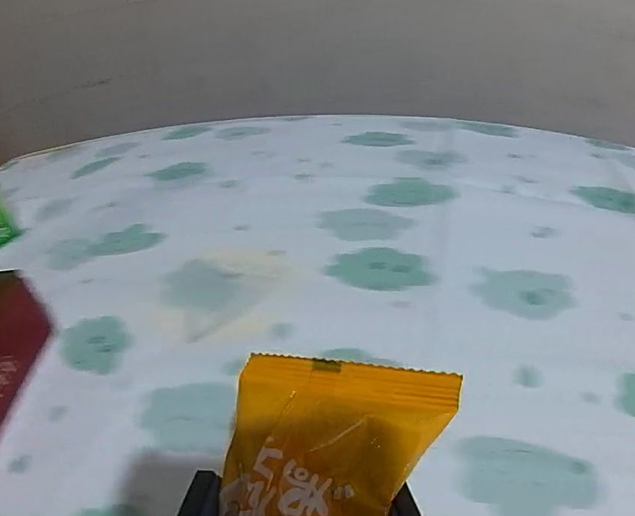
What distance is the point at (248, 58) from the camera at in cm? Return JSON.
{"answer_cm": 115.1}
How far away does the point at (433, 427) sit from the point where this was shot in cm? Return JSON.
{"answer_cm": 10.5}
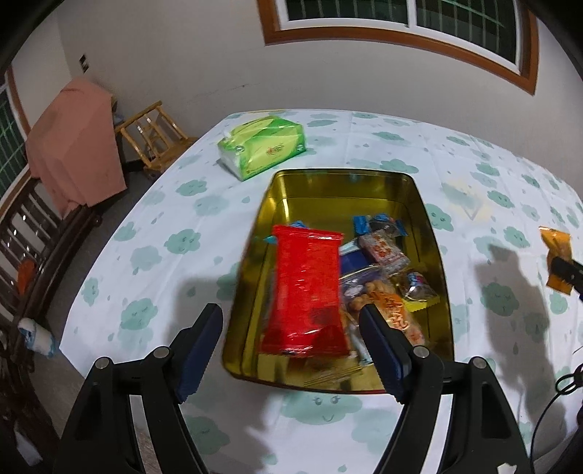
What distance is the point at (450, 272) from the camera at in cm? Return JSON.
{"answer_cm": 20.9}
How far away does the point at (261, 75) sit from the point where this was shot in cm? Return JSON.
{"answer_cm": 97.8}
